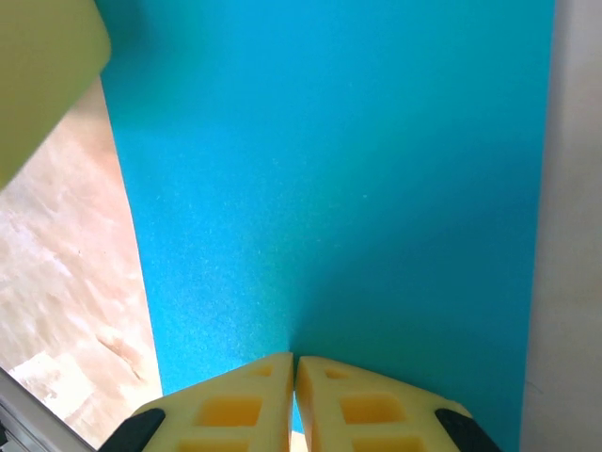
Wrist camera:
> Tell me which of pixel [10, 196] and pixel [501, 430] is more distant from the lens.
pixel [10, 196]
> between pixel [57, 344] and pixel [372, 363] which is further from camera
pixel [57, 344]
> Distance from camera to pixel [158, 292] minus distance to pixel [521, 386]: what is it? I need it in inches. Round it.
2
> How far does the camera sit from pixel [290, 410]? I need it in inches. Round it.
3
> what's the real distance pixel [10, 196] to pixel [290, 410]
I need it in inches. Round it.
5
